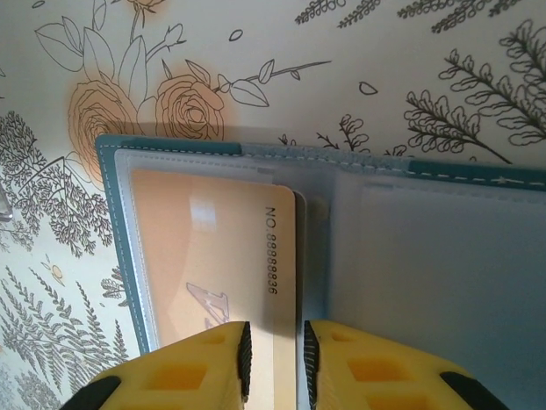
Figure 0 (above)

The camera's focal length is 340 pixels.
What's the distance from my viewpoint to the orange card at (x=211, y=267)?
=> About 10 centimeters
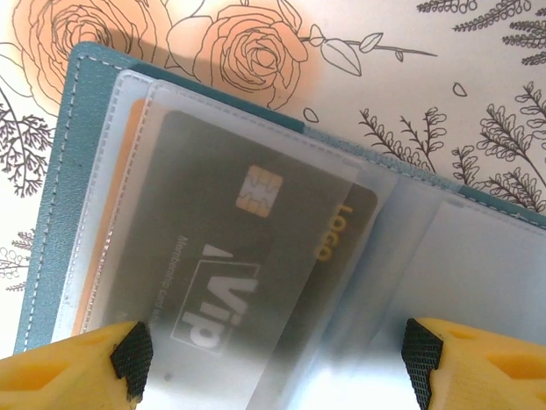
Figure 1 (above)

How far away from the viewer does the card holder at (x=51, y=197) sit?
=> About 9 centimeters
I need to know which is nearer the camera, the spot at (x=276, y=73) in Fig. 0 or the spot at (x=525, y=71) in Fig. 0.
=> The spot at (x=525, y=71) in Fig. 0
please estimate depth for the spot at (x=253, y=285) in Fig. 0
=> About 9 centimeters
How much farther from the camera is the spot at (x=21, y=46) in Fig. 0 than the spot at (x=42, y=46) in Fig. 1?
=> 4 centimeters
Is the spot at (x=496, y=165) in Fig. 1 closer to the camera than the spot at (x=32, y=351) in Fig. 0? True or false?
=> True
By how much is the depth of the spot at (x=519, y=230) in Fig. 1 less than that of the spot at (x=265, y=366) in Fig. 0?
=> 2 centimeters
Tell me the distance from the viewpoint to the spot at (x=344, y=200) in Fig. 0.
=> About 8 centimeters
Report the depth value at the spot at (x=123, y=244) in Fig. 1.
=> About 9 centimeters
